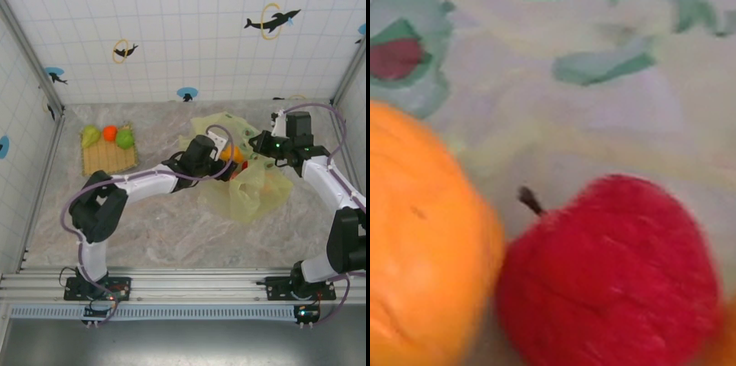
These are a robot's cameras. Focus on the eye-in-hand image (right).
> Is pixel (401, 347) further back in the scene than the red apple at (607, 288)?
No.
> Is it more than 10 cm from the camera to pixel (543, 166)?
Yes.
